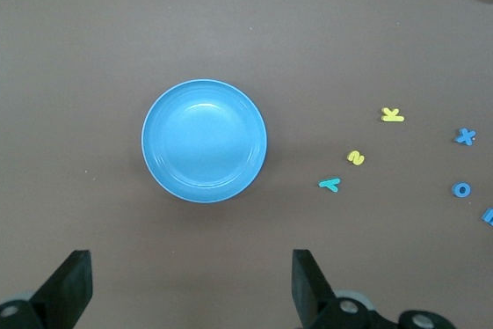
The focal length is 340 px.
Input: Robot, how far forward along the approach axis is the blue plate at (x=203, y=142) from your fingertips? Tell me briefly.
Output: Close to 394 millimetres.
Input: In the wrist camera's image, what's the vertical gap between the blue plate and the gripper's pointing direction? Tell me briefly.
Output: Looks like 6 millimetres up.
